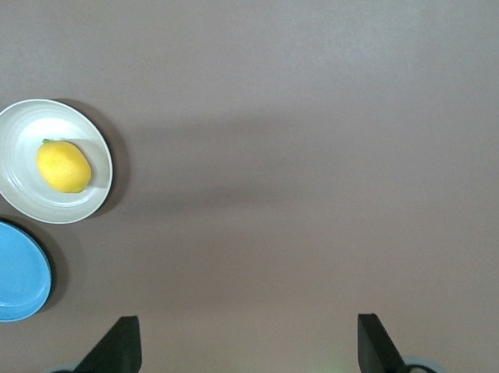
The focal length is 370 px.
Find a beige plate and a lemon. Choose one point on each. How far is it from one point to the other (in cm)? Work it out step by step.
Beige plate: at (13, 137), depth ≈ 56.5 cm
Lemon: at (64, 165), depth ≈ 53.1 cm
Gap in the image plane ≈ 10.9 cm
Depth gap = 56.5 - 53.1 = 3.4 cm
Straight-line distance = √(gap in the image plane² + depth gap²) = √(10.9² + 3.4²) = 11.4 cm
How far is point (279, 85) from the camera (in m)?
0.542
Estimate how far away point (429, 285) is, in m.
0.628
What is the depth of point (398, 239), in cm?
60.6
